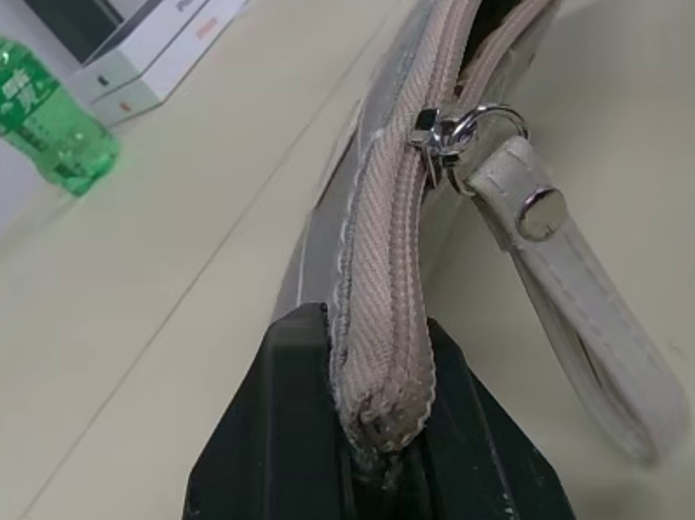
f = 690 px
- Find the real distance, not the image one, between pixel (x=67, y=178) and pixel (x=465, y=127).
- 46 centimeters
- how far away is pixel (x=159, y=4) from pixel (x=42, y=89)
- 13 centimeters
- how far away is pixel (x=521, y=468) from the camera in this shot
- 6 centimeters
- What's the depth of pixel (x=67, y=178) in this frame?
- 49 centimeters
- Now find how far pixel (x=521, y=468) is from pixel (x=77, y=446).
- 23 centimeters
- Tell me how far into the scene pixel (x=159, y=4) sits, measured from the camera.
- 55 centimeters
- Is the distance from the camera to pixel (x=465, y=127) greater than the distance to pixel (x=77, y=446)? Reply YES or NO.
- NO
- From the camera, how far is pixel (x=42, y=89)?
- 47 centimeters
